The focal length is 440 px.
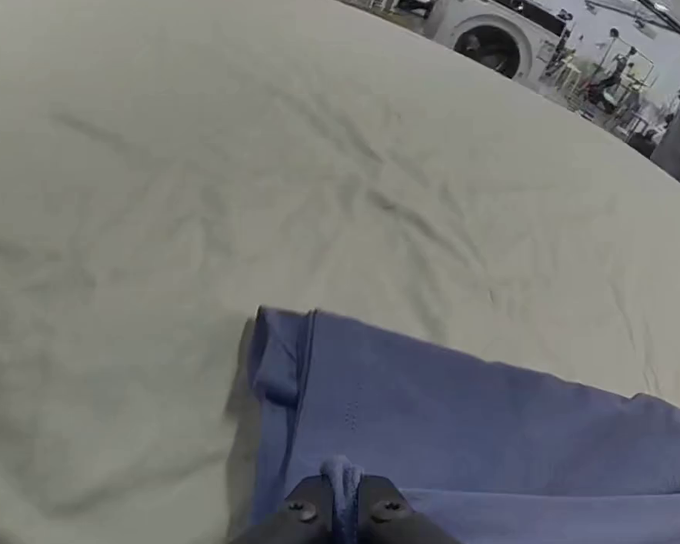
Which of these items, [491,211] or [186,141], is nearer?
[186,141]

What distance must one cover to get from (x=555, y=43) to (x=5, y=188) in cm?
237.1

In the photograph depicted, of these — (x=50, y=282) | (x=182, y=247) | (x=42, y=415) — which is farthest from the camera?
(x=182, y=247)

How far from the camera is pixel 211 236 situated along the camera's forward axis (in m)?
0.21

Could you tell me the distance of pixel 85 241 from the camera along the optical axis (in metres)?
0.18

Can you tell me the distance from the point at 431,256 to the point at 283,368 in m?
0.15

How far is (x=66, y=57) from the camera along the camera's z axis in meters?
0.30

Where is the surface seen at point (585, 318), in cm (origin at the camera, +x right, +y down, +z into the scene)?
(17.7, 3.2, 28.3)

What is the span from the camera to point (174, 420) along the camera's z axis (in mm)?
142

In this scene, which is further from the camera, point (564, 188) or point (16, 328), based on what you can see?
point (564, 188)

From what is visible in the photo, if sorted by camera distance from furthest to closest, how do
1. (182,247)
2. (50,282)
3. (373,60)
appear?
(373,60) > (182,247) > (50,282)

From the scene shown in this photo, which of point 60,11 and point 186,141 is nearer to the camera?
point 186,141

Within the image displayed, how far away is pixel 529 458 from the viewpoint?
0.15 meters

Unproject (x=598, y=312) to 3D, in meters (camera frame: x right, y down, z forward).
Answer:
(0.198, 0.030, 0.296)

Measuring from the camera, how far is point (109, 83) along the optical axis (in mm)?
290

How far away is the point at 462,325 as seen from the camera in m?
0.23

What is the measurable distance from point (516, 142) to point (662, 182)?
2.248ft

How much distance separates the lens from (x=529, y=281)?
28.9cm

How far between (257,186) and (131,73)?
179 millimetres

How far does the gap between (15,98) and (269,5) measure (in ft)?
1.82

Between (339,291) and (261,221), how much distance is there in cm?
5.8

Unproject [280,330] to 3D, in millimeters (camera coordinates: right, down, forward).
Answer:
(-21, 21, 153)

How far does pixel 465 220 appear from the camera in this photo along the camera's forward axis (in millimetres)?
315
